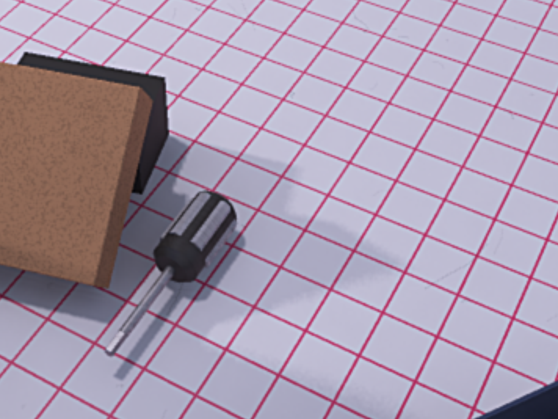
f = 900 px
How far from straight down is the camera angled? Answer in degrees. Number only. 41
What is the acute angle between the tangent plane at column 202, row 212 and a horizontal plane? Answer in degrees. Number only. 7
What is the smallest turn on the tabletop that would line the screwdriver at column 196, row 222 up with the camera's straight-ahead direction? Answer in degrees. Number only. 24
